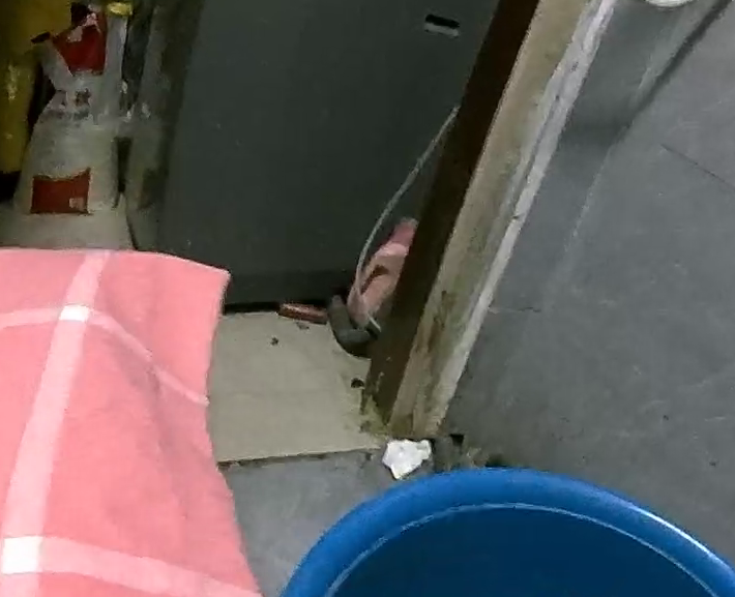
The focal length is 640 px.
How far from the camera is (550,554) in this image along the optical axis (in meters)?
0.324

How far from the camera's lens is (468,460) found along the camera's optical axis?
0.910 metres

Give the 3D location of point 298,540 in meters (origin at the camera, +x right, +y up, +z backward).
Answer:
(-0.094, -0.306, -0.772)

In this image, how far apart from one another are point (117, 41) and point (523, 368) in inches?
46.06

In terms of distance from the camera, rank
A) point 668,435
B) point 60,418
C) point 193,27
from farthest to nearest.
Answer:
point 193,27 → point 668,435 → point 60,418

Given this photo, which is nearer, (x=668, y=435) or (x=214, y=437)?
(x=668, y=435)

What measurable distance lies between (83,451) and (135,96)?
142.2 centimetres

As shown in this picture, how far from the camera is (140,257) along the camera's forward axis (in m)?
0.260

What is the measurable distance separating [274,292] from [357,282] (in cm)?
15.4

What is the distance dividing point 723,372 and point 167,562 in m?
0.621

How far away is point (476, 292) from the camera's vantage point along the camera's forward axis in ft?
2.768

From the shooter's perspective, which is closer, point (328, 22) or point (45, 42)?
point (328, 22)

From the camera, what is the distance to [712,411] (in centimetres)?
59.9

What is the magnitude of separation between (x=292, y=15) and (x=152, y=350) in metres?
0.821

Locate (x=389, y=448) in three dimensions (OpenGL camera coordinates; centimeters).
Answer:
(3.2, -22.2, -92.6)

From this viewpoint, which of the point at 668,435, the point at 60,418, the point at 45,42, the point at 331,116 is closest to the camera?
the point at 60,418

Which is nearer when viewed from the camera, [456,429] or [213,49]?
[213,49]

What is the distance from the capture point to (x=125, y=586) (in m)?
0.123

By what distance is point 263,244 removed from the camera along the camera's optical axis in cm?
111.2

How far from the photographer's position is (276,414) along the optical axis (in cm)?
97.6

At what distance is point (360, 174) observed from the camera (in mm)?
1106

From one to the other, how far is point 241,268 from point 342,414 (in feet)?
1.055

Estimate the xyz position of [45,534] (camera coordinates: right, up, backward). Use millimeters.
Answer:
(-75, -48, -124)
